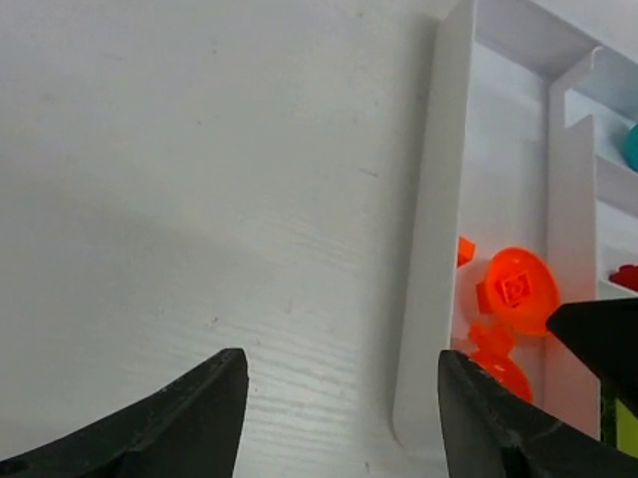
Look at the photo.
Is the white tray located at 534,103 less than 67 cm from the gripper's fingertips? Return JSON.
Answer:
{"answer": true}
